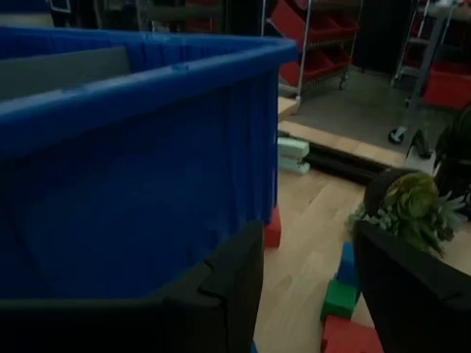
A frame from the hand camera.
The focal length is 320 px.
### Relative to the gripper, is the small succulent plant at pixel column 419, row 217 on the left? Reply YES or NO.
NO

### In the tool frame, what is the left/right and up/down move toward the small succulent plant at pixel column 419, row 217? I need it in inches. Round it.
Shift 6 in to the right and 5 in down.

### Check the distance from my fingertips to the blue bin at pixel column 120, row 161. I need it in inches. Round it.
Distance is 4 in.

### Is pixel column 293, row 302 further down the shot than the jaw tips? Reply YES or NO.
YES.

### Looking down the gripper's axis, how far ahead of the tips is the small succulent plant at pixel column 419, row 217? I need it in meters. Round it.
0.26 m or so.

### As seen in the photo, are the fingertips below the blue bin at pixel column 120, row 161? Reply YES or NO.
YES.

